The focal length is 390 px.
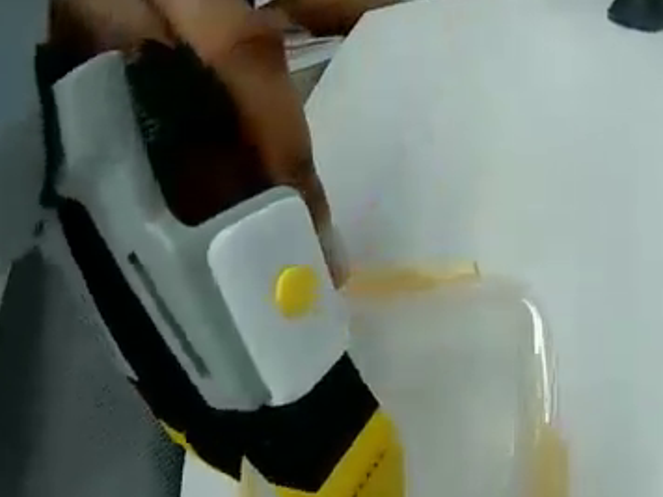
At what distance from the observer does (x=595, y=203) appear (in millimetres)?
193

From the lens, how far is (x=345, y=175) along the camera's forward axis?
0.30m

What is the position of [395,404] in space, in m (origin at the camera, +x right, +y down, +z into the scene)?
(0.032, 0.081, 0.191)

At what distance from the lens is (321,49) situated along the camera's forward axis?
2.140 feet

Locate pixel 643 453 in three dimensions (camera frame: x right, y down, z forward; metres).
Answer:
(0.138, 0.086, 0.116)

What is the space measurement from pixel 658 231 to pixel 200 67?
22.8cm

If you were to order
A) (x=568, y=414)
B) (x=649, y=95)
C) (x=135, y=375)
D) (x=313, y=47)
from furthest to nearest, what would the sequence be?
(x=313, y=47) > (x=649, y=95) > (x=568, y=414) > (x=135, y=375)

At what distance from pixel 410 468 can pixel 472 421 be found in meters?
0.04

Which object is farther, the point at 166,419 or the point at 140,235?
the point at 166,419

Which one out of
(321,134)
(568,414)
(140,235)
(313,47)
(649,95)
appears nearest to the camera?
(140,235)

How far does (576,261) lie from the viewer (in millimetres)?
181

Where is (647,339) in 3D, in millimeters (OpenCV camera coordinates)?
(152, 36, 142)

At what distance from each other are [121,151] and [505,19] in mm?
433

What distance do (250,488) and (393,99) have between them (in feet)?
1.06

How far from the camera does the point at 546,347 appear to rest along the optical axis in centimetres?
16.6

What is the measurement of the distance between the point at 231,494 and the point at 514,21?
1.617 feet

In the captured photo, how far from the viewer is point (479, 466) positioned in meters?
0.15

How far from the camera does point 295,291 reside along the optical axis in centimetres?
5.9

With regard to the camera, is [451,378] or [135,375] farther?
[451,378]

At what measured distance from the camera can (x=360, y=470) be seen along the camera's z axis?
0.07 metres

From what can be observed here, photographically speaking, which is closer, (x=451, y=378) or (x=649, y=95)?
(x=451, y=378)

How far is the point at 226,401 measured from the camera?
2.45 inches

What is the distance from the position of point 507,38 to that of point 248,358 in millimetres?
393
